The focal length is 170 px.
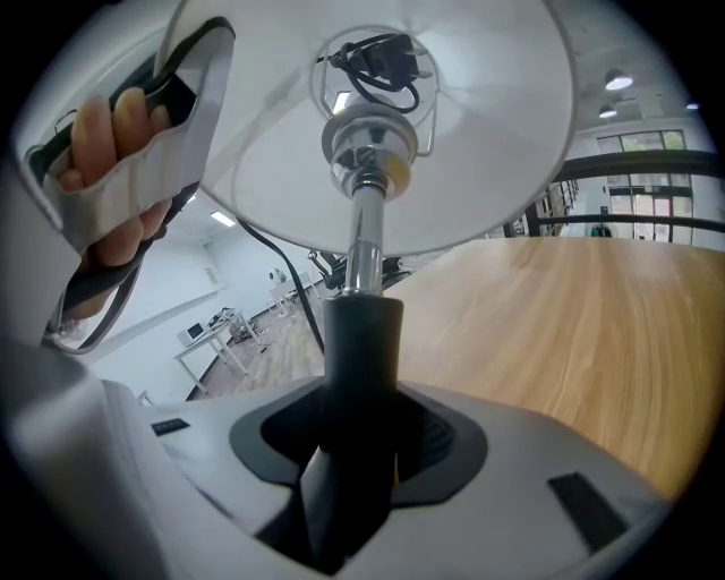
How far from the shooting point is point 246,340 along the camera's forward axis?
3299 millimetres

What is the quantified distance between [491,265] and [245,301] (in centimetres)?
586.5

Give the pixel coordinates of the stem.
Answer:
(360,323)

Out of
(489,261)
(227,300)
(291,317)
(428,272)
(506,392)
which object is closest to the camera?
(506,392)

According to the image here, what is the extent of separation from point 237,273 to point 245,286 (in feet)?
1.577

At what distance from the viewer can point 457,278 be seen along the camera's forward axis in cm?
49.1

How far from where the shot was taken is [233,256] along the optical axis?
4.532 meters

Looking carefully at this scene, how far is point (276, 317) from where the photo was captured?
3941 mm

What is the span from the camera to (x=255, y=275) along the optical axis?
4.642 m

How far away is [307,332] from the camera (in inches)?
96.91

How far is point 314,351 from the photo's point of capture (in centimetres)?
187.3

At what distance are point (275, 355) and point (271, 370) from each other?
1.204 feet

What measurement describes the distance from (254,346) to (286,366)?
1.512 m

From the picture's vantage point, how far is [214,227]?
3967 mm

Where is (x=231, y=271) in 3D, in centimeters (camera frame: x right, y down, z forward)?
(-412.3, -51.4, 456.2)

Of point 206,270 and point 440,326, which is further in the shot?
point 206,270

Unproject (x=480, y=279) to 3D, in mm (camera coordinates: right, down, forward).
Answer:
(328, -24, 422)

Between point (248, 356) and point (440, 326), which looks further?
point (248, 356)
